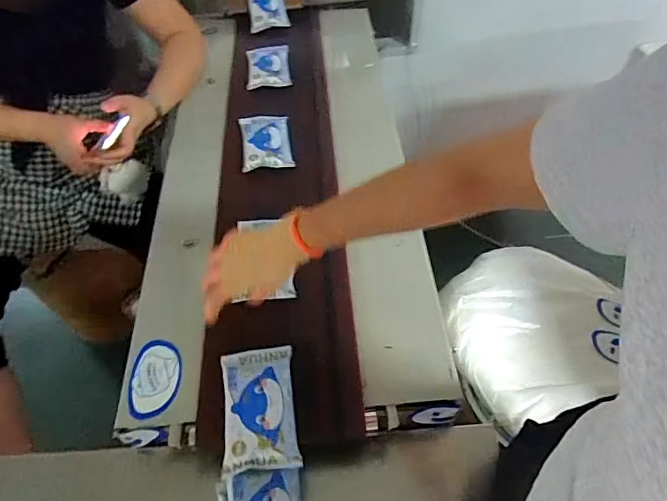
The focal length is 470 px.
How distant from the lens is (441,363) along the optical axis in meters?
0.601

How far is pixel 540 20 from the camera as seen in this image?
1.289m

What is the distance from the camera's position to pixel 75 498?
0.598m

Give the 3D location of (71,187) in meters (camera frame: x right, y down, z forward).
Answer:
(-0.555, -0.134, 0.999)

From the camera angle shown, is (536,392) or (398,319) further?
(536,392)

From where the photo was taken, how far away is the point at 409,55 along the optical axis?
129.3cm

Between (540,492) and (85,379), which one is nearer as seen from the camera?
(540,492)

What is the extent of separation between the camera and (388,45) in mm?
1261

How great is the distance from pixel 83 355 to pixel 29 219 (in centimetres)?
59.5

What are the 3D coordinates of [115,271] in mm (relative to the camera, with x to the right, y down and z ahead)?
(-627, 59, 1354)

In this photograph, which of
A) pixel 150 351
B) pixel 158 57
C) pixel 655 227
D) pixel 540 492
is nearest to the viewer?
pixel 655 227

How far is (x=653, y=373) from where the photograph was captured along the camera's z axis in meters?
0.201

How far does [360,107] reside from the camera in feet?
4.527

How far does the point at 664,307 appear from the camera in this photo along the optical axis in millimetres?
205

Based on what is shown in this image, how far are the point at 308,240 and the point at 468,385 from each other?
0.485 meters

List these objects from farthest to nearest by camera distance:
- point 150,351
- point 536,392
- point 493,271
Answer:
point 493,271 > point 536,392 > point 150,351

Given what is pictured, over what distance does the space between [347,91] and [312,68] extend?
0.449ft

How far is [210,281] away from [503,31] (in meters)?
1.131

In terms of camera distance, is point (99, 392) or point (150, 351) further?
point (99, 392)

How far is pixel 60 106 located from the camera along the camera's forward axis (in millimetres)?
975

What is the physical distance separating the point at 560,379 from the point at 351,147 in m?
0.919

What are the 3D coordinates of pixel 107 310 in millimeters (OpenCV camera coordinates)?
(-672, 179, 1401)

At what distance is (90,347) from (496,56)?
1482mm
